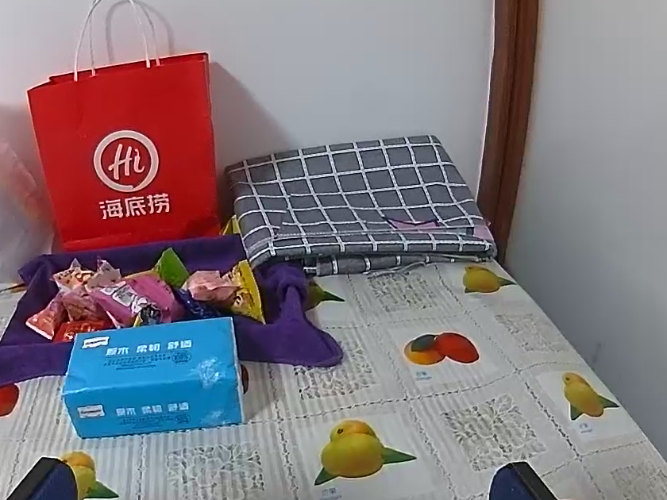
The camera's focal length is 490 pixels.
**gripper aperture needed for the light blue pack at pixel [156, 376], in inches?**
3.8 inches

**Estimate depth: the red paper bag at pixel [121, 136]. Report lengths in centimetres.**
55.2 centimetres

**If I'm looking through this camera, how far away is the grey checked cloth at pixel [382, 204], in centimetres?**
68.1 centimetres

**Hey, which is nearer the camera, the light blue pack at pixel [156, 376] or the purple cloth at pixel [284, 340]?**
the light blue pack

